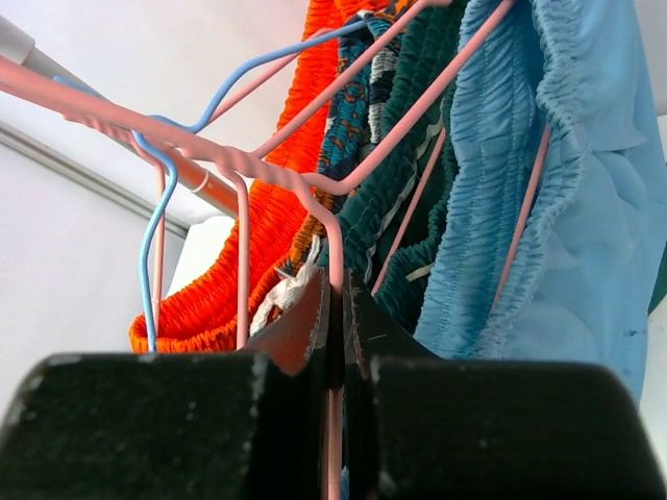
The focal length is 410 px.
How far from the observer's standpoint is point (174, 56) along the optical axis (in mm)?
486

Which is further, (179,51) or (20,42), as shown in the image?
(179,51)

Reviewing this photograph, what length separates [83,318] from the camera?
0.764 m

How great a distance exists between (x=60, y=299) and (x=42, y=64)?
67.1cm

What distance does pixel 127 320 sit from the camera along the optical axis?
83.3 centimetres

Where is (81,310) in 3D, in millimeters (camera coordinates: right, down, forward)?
(-514, 156, 762)

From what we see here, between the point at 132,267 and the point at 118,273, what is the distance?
3.4 centimetres

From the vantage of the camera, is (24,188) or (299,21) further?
(24,188)

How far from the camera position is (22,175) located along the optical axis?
27.89 inches

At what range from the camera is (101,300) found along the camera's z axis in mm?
796

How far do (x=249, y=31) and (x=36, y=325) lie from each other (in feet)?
2.110

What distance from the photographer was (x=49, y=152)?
0.718 metres

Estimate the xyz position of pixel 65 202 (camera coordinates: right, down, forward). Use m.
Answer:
(-0.543, -0.053, 0.763)

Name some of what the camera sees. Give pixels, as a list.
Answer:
- light blue shorts (542, 208)
- pink hanger (336, 260)

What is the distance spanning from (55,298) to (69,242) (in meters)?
0.109

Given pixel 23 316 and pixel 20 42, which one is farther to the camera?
pixel 23 316

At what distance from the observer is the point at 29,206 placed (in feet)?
2.339

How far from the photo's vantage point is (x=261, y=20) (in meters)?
0.434
